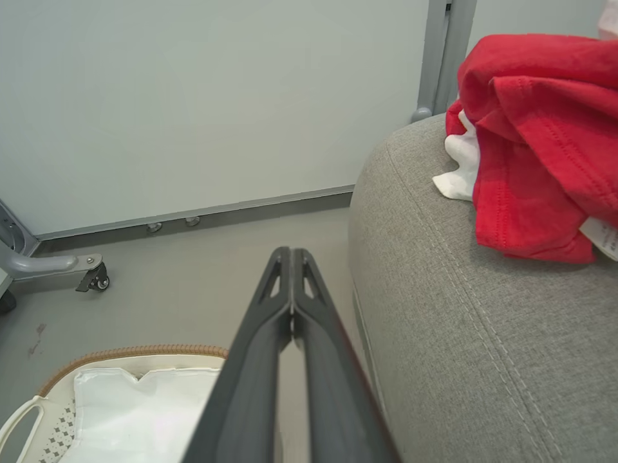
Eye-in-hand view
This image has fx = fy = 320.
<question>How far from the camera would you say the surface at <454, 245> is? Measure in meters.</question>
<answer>about 0.250 m</answer>
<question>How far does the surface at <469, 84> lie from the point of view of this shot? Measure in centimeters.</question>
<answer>about 24.3 cm</answer>
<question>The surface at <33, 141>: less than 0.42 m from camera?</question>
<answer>no</answer>
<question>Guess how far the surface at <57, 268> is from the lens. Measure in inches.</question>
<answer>about 25.0 in</answer>
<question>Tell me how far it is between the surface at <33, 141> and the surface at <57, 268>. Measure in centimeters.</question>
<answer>about 27.1 cm</answer>
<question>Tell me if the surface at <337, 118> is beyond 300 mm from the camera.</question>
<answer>yes</answer>
